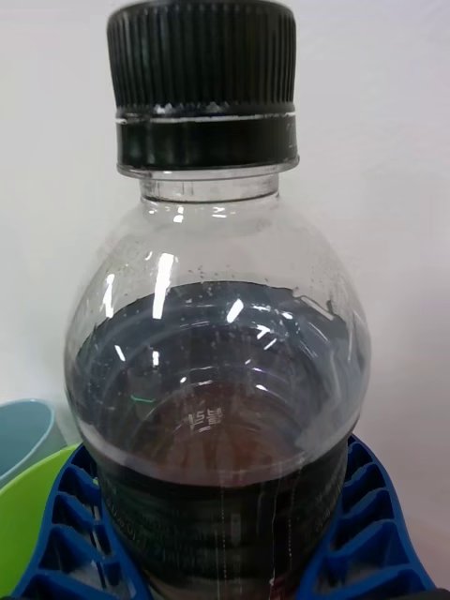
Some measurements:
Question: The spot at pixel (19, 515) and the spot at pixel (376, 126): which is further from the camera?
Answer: the spot at pixel (19, 515)

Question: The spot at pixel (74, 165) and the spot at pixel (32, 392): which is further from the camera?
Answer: the spot at pixel (32, 392)

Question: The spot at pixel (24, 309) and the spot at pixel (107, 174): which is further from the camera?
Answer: the spot at pixel (24, 309)

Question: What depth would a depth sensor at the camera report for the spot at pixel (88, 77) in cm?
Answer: about 29.0 cm

